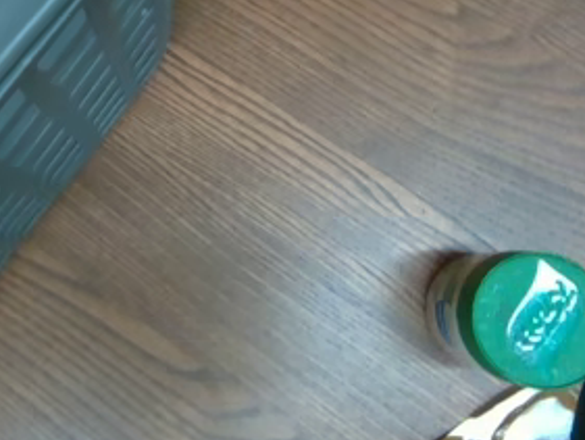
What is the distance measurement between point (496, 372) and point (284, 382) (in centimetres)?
12.7

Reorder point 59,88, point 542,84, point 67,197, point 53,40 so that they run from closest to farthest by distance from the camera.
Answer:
point 53,40
point 59,88
point 67,197
point 542,84

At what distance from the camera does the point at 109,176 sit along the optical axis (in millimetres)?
427

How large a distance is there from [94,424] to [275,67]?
0.253m

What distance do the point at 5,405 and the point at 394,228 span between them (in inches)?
10.53

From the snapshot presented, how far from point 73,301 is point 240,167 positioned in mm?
136

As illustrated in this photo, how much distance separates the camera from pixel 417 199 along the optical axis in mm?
443

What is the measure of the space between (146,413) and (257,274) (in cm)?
10.9

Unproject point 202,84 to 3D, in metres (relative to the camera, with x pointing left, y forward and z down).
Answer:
(0.059, 0.437, -0.089)

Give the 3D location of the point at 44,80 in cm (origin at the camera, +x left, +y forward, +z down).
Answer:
(9.2, 23.8, -5.2)

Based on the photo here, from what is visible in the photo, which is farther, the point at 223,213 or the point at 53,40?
the point at 223,213

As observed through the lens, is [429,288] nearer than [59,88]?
No

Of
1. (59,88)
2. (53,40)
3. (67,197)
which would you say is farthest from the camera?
(67,197)

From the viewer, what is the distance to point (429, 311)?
0.432m

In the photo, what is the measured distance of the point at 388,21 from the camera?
451 mm

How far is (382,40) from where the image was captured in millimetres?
450

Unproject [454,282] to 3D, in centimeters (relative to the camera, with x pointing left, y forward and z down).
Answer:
(-8.6, 39.3, 3.3)

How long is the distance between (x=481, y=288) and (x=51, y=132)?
22.1 centimetres

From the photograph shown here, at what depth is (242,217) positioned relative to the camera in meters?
0.432

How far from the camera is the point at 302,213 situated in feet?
1.430

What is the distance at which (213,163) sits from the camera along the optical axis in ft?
1.422

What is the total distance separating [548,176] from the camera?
45.1cm

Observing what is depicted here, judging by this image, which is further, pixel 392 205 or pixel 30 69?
pixel 392 205
